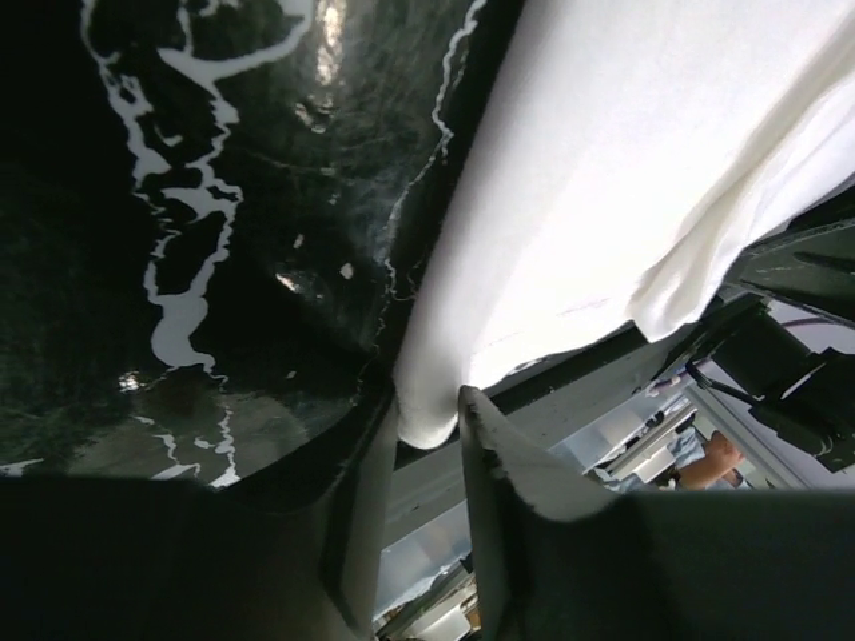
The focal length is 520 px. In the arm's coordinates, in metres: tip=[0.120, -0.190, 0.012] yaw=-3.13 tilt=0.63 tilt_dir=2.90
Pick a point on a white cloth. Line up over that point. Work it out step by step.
White cloth: pixel (628, 162)
Spot straight below the gripper: (422, 392)
Gap right in the image ~ 0.060 m
Gap up in the image ~ 0.053 m
Image right, in the arm's axes = (cos(yaw), sin(yaw)) = (cos(-3.13), sin(-3.13)) = (-1.000, -0.012)
Image up, in the arm's axes = (-sin(yaw), cos(yaw)) = (0.012, -1.000)
Move = gap right * image right + gap up * image up = 0.060 * (-1.000, -0.012) + 0.053 * (0.012, -1.000) = (-0.059, -0.054) m
Target = tip + move = (0.120, -0.190) + (-0.059, -0.054) = (0.061, -0.244) m
Distance to move = sqrt((-0.059)**2 + (-0.054)**2) = 0.080 m
Lined up to begin with (within 0.02 m)? 0.080 >= 0.02, so no
